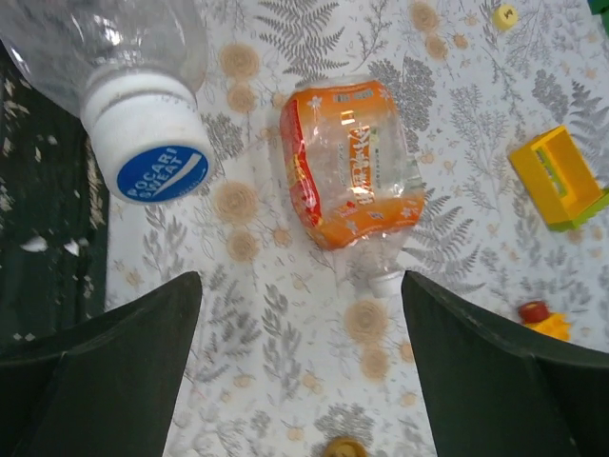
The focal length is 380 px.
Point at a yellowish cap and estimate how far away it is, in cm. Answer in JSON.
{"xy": [506, 14], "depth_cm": 47.1}
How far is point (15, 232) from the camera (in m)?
0.30
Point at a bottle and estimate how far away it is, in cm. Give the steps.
Location: (354, 178)
Opposite edges: (295, 207), (417, 169)
Span in pixels = sqrt((417 - 295)^2 + (207 - 169)^2) = 128 px
Physical span: about 12.2 cm
Distance = focal length * physical span / span in pixels = 380 * 12.2 / 128 = 36.2 cm
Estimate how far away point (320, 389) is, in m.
0.35
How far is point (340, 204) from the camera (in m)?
0.33
